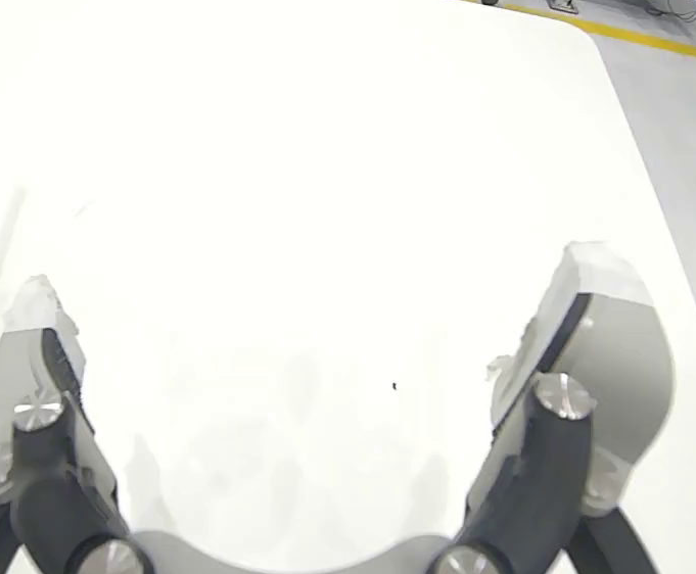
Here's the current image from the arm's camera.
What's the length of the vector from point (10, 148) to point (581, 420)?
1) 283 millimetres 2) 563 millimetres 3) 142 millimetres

1

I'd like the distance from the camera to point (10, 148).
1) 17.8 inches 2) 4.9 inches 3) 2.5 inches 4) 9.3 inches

4

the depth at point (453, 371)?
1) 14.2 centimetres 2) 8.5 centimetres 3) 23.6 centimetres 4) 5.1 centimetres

3

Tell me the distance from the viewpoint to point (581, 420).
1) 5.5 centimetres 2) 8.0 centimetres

2

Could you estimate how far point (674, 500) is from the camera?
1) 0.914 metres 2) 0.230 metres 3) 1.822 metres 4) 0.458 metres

2

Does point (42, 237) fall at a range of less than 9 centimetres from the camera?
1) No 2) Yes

1

